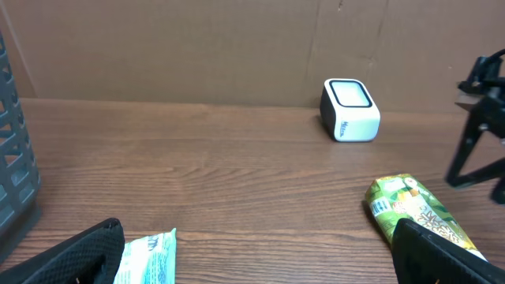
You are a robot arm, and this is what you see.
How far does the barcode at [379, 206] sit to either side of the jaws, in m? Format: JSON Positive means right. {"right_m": 0.155}
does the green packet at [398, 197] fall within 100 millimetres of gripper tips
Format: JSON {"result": false}
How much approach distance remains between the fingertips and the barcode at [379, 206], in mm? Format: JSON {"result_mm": 176}
